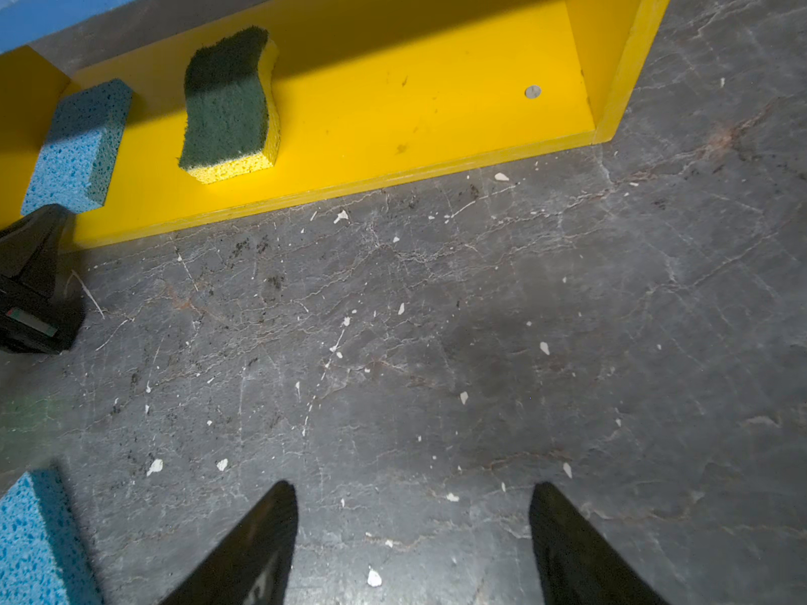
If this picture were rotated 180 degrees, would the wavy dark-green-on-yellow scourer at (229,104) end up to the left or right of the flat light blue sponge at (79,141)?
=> left
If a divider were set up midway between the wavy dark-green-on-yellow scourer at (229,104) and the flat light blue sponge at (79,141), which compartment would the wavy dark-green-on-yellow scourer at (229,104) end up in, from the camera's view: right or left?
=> right
